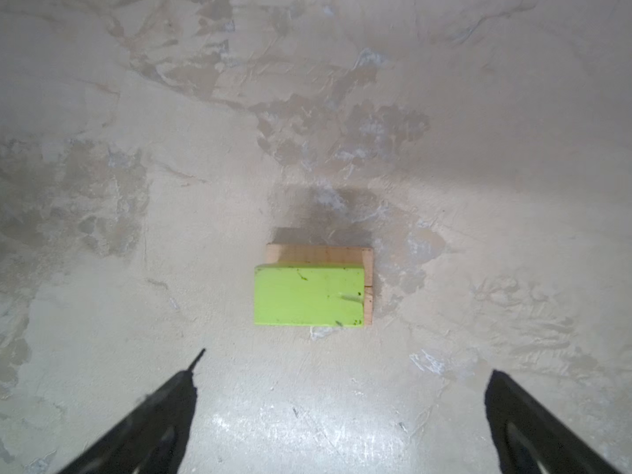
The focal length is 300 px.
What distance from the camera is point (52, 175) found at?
0.253 m

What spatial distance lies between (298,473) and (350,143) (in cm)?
23.0

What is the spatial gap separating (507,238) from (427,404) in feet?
0.410

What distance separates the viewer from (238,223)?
231 mm

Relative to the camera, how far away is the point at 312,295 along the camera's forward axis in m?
0.166

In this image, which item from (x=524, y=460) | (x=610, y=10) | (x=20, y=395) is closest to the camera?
(x=524, y=460)

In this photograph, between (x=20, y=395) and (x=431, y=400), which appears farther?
(x=20, y=395)

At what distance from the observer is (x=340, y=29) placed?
0.716 feet

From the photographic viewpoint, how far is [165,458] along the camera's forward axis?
88 millimetres

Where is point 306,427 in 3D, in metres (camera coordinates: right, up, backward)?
(-0.006, -0.130, -0.226)

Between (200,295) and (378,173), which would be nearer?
(378,173)

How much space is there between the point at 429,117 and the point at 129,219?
23.9 centimetres

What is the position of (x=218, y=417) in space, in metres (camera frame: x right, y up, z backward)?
(-0.071, -0.125, -0.235)

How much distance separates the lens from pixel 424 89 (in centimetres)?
21.0

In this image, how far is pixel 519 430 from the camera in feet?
0.250

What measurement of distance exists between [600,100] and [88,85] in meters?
0.386

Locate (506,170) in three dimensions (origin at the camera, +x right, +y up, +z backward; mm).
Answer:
(138, 45, -202)

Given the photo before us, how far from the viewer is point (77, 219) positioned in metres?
0.250

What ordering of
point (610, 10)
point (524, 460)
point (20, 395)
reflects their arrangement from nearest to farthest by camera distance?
point (524, 460)
point (610, 10)
point (20, 395)

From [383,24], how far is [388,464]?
0.990 ft

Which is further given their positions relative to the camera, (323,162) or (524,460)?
(323,162)

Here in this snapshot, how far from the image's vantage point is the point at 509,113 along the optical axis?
0.201 meters

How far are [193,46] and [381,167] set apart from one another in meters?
0.170
